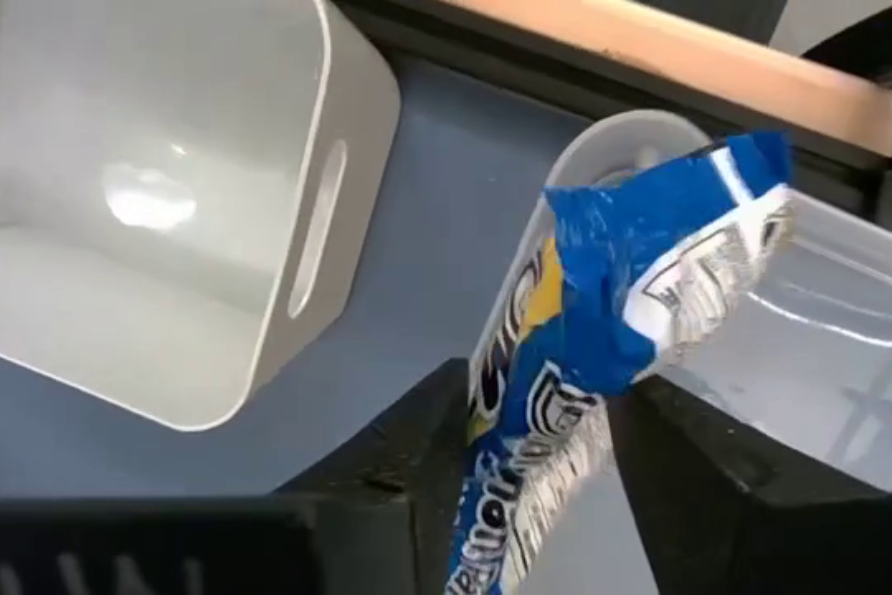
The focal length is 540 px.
> What planar move lines the claw up with the blue-and-yellow noodle packet at (x=610, y=316), no forward motion?
Right 5 millimetres, up 25 millimetres
> Let me know the depth of the blue-and-yellow noodle packet at (x=610, y=316).
79 millimetres
